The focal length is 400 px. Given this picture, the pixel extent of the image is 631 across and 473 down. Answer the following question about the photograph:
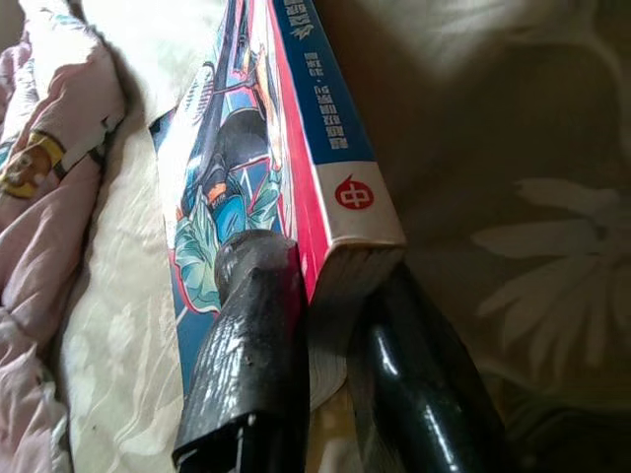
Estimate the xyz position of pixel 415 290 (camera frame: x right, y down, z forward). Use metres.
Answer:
(0.018, 0.010, 0.066)

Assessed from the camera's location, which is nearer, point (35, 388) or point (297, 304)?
point (297, 304)

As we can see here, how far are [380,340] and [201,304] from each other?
0.123 m

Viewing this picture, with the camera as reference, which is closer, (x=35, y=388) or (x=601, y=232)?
(x=601, y=232)

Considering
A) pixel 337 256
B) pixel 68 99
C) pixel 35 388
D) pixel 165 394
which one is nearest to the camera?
pixel 337 256

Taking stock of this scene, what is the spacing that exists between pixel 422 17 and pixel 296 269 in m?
0.090

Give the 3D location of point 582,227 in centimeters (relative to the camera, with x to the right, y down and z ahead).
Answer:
(7.3, -0.2, 10.4)

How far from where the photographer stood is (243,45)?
17.5 cm

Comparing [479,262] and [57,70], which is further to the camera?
[57,70]

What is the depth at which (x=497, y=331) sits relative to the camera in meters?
0.107

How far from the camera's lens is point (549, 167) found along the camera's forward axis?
0.333 feet

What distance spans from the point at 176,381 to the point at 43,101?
1.081 feet

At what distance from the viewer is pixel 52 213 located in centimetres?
38.1

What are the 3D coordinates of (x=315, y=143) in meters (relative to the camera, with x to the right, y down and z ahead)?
(0.001, -0.016, 0.070)

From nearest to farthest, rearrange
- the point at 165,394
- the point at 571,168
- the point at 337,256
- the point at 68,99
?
the point at 337,256 → the point at 571,168 → the point at 165,394 → the point at 68,99

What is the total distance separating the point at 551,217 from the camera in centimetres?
10.3

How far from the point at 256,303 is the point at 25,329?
15.83 inches

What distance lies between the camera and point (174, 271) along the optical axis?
192mm

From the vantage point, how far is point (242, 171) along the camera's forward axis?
15.9cm

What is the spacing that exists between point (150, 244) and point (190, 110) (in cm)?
10.6

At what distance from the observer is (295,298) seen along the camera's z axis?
0.066 meters

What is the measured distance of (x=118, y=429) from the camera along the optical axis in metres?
0.239

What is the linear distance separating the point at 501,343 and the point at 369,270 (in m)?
0.068
